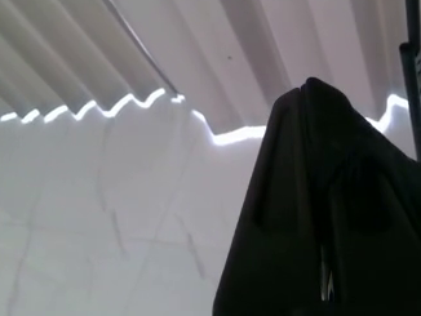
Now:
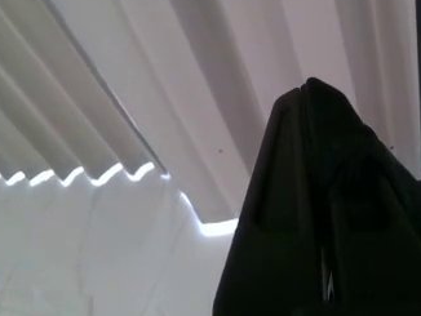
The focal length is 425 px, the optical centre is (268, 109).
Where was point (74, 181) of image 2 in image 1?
[86, 114]
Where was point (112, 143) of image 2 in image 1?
[124, 73]
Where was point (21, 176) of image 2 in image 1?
[35, 113]
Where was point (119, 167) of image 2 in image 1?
[130, 96]
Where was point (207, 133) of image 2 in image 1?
[211, 48]
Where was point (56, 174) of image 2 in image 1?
[69, 109]
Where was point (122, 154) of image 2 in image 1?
[133, 82]
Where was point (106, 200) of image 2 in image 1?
[119, 129]
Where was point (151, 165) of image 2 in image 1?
[162, 91]
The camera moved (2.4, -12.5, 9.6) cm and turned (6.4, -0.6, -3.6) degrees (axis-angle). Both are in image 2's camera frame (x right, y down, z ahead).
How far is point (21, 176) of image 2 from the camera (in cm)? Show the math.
In image 1: (35, 113)
Lens distortion: small
Corrected for the turn = (35, 113) rotated by (-6.4, 0.6, 3.6) degrees = (38, 146)
Parallax in y = 146 - 176 = -30 px
Pixels from centre = 146 - 109 = 37 px
Depth = (focal length × move down - pixels from centre × move ahead) / parallax = (425 × (-12.5) - 37 × 9.6) / (-30) = (-5312.5 - 355.2) / (-30) = -5667.7 / (-30) = 188.9 cm
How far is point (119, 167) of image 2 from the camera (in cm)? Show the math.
In image 1: (130, 96)
Lens distortion: small
Corrected for the turn = (130, 96) rotated by (-6.4, 0.6, 3.6) degrees = (134, 135)
Parallax in y = 135 - 167 = -32 px
Pixels from centre = 135 - 109 = 26 px
Depth = (focal length × move down - pixels from centre × move ahead) / parallax = (425 × (-12.5) - 26 × 9.6) / (-32) = (-5312.5 - 249.6) / (-32) = -5562.1 / (-32) = 173.8 cm
